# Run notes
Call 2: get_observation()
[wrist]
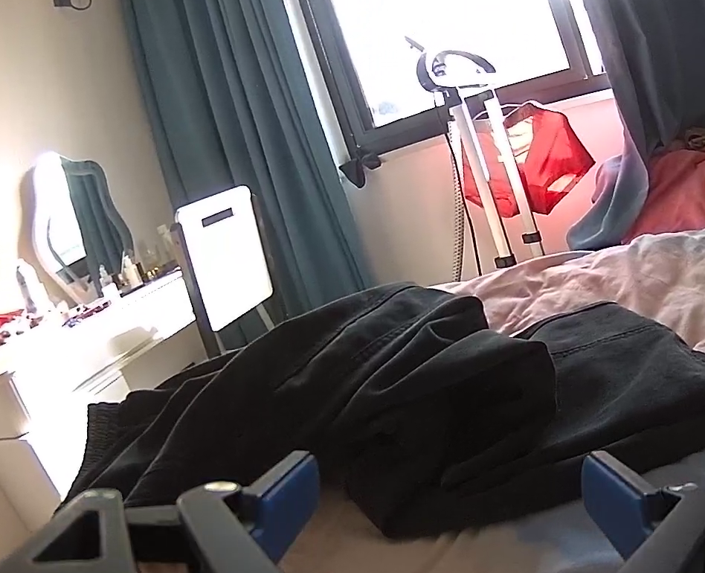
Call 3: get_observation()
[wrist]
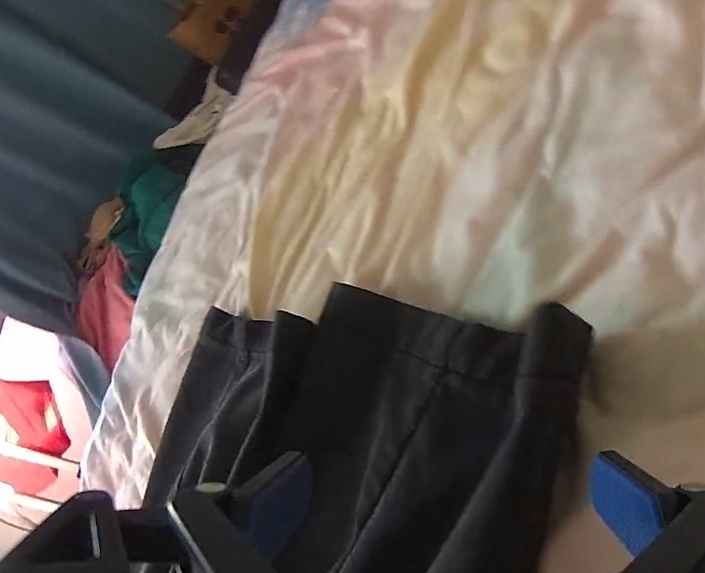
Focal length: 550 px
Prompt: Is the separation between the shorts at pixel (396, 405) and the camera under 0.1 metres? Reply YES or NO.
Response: NO

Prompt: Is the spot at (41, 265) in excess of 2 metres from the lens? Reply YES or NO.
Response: NO

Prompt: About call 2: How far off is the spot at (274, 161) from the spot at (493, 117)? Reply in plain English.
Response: The 3D distance between the spot at (493, 117) and the spot at (274, 161) comes to 0.91 metres.

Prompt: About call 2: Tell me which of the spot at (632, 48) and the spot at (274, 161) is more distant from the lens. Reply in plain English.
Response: Of the spot at (632, 48) and the spot at (274, 161), the one sitting further away is the spot at (274, 161).

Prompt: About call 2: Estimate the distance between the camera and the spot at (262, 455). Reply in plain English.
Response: The camera is separated from the spot at (262, 455) by 0.44 metres.

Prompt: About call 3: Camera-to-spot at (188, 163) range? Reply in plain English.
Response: The distance between the camera and the spot at (188, 163) comes out to 1.27 metres.

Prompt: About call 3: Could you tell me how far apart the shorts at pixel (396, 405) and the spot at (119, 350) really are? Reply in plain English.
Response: The 3D distance between the shorts at pixel (396, 405) and the spot at (119, 350) comes to 1.23 metres.

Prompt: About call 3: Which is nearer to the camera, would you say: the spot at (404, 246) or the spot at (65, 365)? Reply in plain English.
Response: Of the spot at (404, 246) and the spot at (65, 365), the shallower in depth is the spot at (404, 246).

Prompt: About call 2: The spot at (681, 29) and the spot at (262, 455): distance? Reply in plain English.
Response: The distance separating the spot at (681, 29) and the spot at (262, 455) is roughly 1.64 metres.

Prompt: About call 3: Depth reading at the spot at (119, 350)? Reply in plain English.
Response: The z-distance from the camera to the spot at (119, 350) is 1.33 metres.

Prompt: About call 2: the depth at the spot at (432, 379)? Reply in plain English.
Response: The spot at (432, 379) has a depth from the camera of 0.37 metres.

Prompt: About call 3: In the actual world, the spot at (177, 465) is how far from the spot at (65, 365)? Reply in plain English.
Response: From the spot at (177, 465) to the spot at (65, 365) it is 1.12 metres.

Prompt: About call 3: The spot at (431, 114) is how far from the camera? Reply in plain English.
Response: The spot at (431, 114) sits 0.38 metres from the camera.

